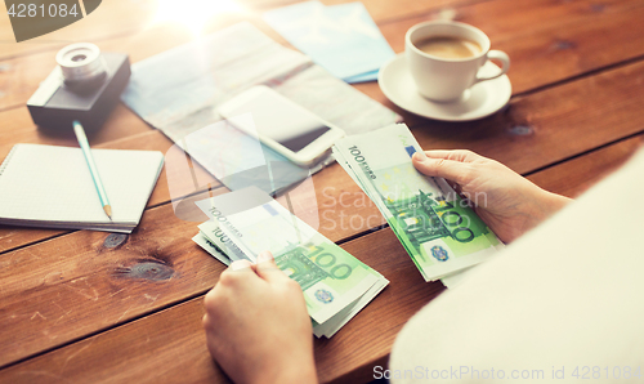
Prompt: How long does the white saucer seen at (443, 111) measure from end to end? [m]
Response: I'd put the white saucer seen at (443, 111) at 0.128 meters.

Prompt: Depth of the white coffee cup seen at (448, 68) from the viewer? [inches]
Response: Maybe 18.5 inches.

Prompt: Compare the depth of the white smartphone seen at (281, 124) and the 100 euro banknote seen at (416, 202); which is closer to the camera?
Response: The 100 euro banknote is closer to the camera.

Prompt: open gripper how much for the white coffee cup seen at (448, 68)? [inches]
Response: I'd estimate 3.8 inches.

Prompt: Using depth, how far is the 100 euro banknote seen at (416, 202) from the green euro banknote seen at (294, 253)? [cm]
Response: About 10.1 centimeters apart.

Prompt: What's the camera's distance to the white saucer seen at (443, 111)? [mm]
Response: It's 498 millimeters away.

